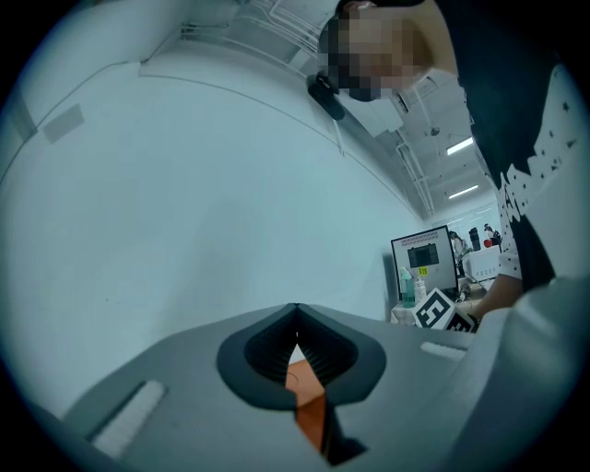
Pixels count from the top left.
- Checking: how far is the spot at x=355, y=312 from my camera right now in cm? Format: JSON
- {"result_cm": 66.4}
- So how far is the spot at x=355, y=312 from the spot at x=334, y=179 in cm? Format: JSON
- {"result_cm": 84.3}
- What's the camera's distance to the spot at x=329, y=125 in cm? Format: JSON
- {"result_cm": 123.3}
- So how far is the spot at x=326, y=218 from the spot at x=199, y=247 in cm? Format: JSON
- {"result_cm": 59.3}
